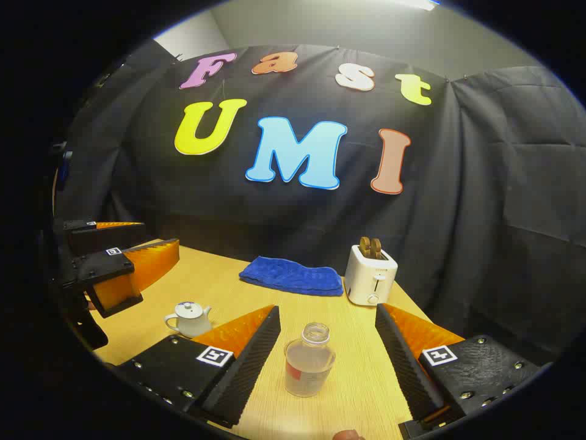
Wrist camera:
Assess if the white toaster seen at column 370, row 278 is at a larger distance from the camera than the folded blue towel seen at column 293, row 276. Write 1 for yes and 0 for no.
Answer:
0
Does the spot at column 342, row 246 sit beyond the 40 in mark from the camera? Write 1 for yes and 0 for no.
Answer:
0
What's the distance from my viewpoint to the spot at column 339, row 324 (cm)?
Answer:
40.3 cm
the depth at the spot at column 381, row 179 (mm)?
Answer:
656 mm
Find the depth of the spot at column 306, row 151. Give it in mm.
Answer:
673 mm
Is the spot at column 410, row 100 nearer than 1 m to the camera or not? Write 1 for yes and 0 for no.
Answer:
1
